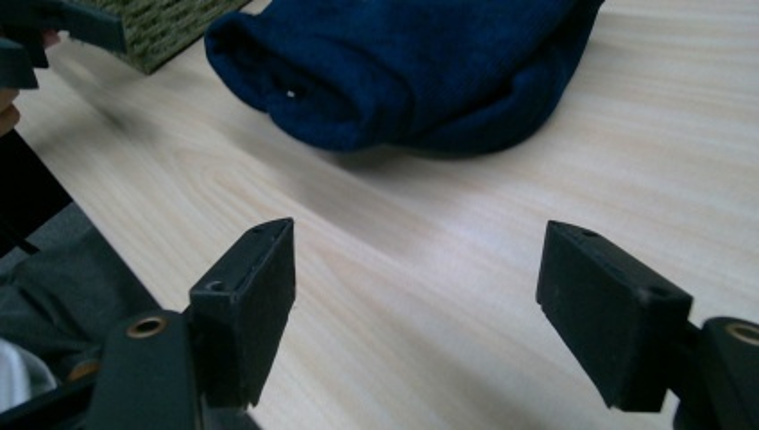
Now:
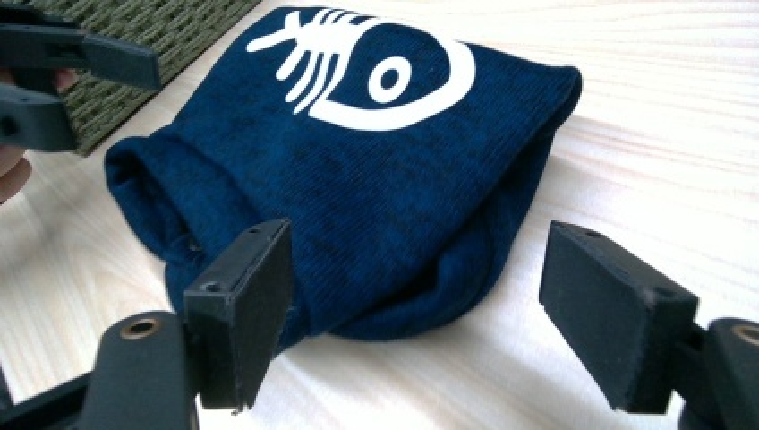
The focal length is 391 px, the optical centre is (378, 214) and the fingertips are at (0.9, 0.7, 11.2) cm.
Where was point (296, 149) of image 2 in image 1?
[392, 3]
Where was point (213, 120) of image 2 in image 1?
[302, 7]
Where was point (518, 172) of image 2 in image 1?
[568, 34]
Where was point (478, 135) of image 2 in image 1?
out of view
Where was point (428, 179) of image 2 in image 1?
[504, 19]
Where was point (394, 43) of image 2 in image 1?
out of view
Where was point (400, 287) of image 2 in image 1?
[483, 93]
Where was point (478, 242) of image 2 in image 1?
[543, 69]
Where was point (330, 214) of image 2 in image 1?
[426, 41]
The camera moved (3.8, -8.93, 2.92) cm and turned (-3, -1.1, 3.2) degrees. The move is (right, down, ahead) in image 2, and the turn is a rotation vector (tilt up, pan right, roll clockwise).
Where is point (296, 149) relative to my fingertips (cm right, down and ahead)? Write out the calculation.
In image 1: (392, 3)
Lens distortion: small
With the camera's turn undone = (392, 3) rotated by (3, 1.1, -3.2) degrees = (387, -25)
Disparity in y = -25 - 149 = -174 px
Pixels from centre = -25 - 214 = -239 px
Depth = (focal length × move down - pixels from centre × move ahead) / disparity = (391 × (-8.93) - (-239) × 2.92) / (-174) = (-3491.63 - (-697.88)) / (-174) = -2793.75 / (-174) = 16.1 cm
Right of the camera = (x - centre x) × depth / focal length = (296 - 378) × 16.1 / 391 = -3.4 cm
Down from the camera = (y - centre y) × depth / focal length = (149 - 214) × 16.1 / 391 = -2.7 cm
From the fingertips = (right, down, depth) - fingertips = (-3.4, -2.7, 16.1) - (0.9, 0.7, 11.2) = (-4.3, -3.4, 4.9) cm
If I closed now, would that point be between the fingertips? no
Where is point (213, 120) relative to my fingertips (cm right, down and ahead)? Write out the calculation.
In image 1: (302, 7)
Lens distortion: small
With the camera's turn undone = (302, 7) rotated by (3, 1.1, -3.2) degrees = (295, -15)
Disparity in y = -15 - 120 = -135 px
Pixels from centre = -15 - 214 = -229 px
Depth = (focal length × move down - pixels from centre × move ahead) / disparity = (391 × (-8.93) - (-229) × 2.92) / (-135) = (-3491.63 - (-668.68)) / (-135) = -2822.95 / (-135) = 20.9 cm
Right of the camera = (x - centre x) × depth / focal length = (213 - 378) × 20.9 / 391 = -8.8 cm
Down from the camera = (y - centre y) × depth / focal length = (120 - 214) × 20.9 / 391 = -5.0 cm
From the fingertips = (right, down, depth) - fingertips = (-8.8, -5.0, 20.9) - (0.9, 0.7, 11.2) = (-9.7, -5.7, 9.7) cm
If I closed now, would that point be between the fingertips? no
